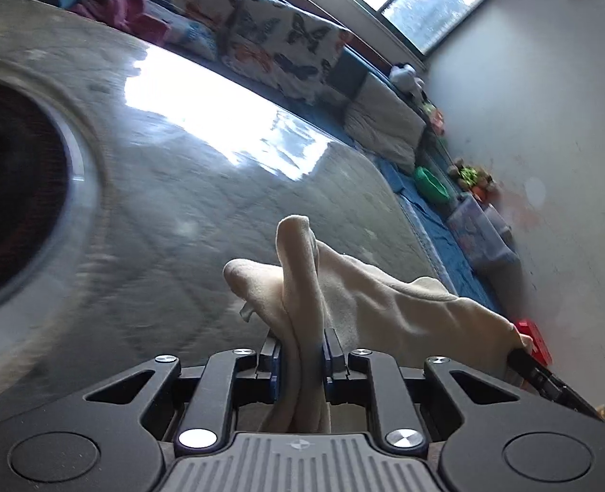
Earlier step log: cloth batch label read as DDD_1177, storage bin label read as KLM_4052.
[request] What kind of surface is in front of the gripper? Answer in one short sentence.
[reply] It is a shiny, grey tabletop that reflects the light from the window.
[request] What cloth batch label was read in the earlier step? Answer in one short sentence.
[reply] The cloth batch label was read as DDD_1177.
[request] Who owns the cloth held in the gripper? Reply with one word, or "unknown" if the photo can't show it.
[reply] Unknown
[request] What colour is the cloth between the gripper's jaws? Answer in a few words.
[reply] Cream or beige.
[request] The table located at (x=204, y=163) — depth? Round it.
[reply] 0.3 meters
